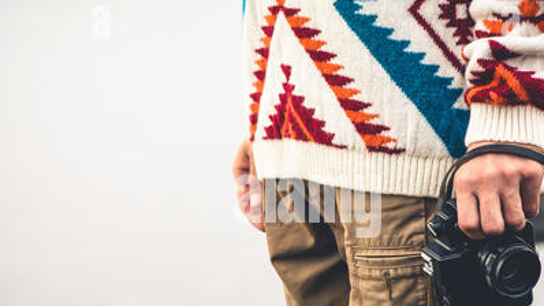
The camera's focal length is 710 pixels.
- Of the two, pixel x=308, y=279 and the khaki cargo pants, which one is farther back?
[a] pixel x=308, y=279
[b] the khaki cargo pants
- a
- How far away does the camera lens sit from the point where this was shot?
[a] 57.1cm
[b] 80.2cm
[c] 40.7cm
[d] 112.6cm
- b
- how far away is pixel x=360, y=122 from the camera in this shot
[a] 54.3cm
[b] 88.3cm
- b
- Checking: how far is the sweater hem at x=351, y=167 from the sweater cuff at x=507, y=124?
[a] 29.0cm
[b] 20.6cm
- b
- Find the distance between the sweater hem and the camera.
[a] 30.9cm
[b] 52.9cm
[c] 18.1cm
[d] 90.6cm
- d
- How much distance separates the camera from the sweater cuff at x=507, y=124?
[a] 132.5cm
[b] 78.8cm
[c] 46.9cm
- b
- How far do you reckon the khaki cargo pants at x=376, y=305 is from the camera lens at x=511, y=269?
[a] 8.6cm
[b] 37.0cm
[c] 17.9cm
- c
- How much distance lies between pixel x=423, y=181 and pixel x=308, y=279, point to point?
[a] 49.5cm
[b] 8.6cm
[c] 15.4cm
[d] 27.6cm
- d
